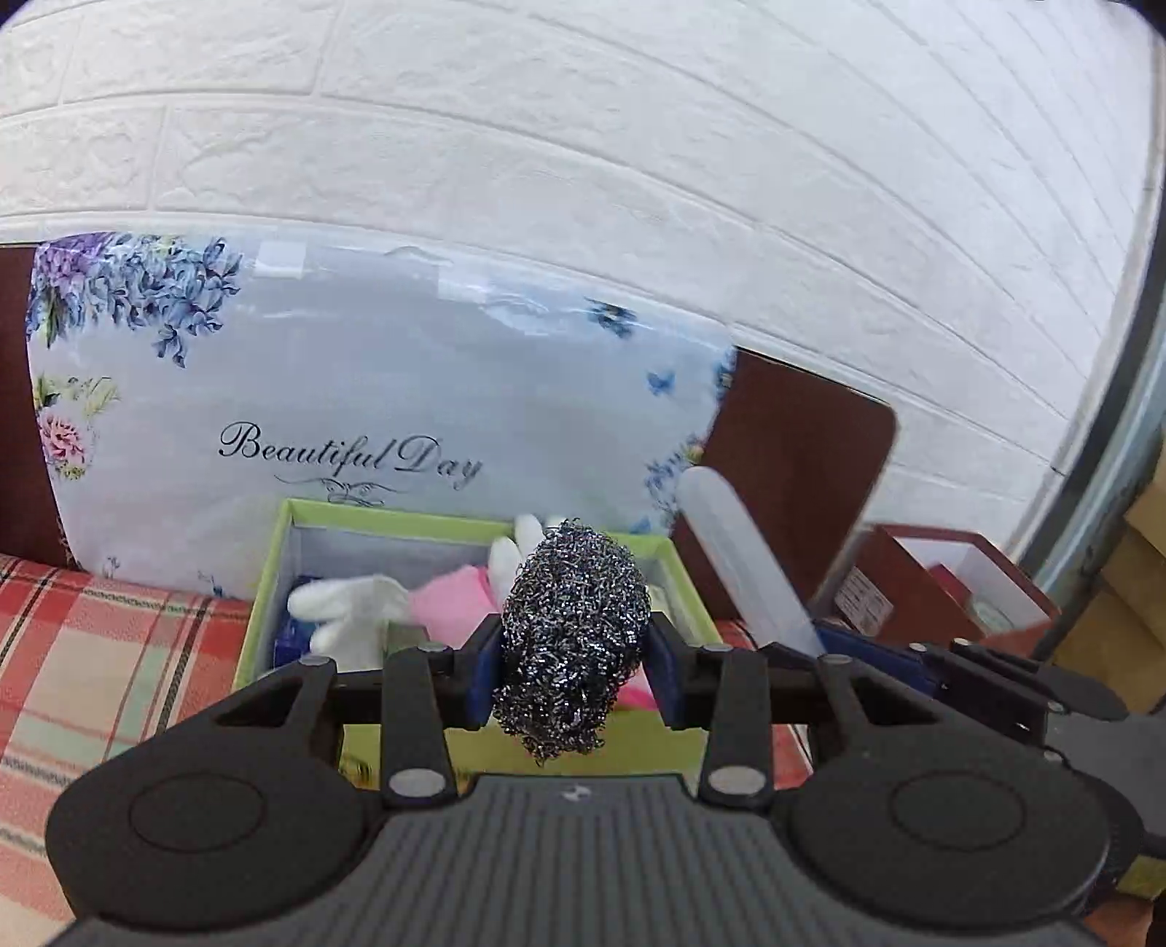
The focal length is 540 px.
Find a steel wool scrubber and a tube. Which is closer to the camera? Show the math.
Steel wool scrubber: pixel (573, 634), depth ≈ 13.1 cm
Tube: pixel (744, 569), depth ≈ 18.5 cm
Compare the depths: 13.1 < 18.5
Answer: steel wool scrubber
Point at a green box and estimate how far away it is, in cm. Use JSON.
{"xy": [270, 576], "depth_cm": 26.3}
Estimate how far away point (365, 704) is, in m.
0.089
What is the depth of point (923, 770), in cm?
5.3
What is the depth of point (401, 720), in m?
0.075
